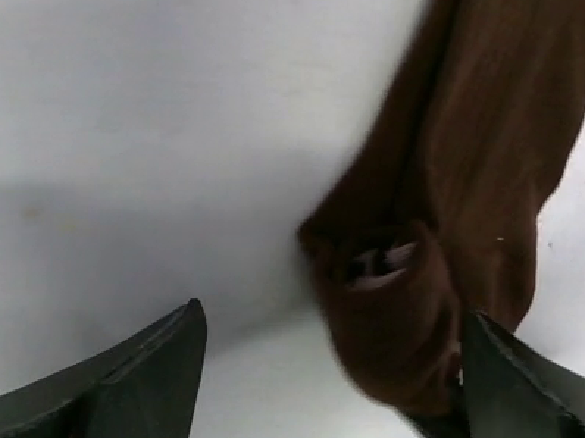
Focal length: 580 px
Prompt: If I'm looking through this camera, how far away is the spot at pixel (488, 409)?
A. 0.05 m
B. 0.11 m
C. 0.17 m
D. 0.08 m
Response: B. 0.11 m

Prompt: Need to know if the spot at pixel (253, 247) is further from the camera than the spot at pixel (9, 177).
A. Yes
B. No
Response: A. Yes

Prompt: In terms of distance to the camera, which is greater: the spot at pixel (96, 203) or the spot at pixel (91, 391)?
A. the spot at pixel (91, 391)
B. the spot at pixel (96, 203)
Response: B. the spot at pixel (96, 203)

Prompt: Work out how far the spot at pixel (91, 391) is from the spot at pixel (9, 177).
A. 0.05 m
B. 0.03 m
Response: A. 0.05 m

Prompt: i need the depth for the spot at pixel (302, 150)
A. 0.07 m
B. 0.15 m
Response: B. 0.15 m

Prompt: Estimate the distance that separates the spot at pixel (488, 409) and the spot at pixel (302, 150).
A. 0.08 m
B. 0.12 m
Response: A. 0.08 m

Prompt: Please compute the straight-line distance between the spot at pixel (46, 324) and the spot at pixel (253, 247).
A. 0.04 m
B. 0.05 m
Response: B. 0.05 m

